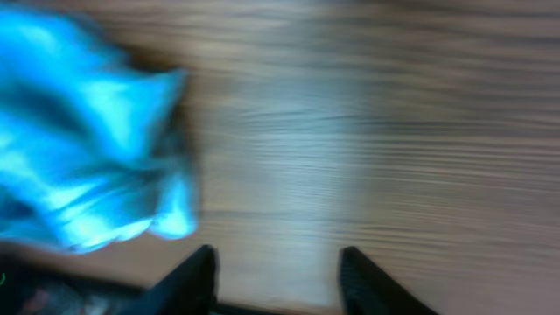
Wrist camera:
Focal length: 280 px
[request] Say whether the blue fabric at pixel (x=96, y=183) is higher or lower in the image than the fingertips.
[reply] Higher
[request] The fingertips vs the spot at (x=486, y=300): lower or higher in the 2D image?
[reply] Higher
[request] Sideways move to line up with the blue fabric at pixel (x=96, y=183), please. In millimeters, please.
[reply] Left: 106 millimeters
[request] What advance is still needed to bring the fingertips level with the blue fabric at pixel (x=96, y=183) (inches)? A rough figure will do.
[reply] Approximately 3 inches
